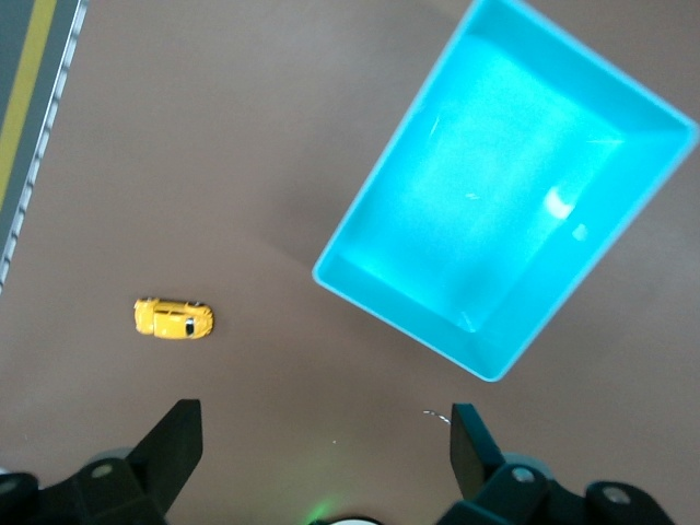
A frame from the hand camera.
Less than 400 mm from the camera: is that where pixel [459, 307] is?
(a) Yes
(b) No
(b)
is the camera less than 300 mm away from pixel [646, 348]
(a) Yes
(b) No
(b)
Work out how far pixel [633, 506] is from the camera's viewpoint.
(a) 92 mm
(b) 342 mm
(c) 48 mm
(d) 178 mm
(a)
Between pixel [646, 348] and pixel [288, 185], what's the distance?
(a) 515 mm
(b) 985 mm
(a)
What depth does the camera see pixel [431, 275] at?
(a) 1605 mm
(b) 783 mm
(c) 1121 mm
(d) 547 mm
(d)
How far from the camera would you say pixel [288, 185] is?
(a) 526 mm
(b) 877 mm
(a)
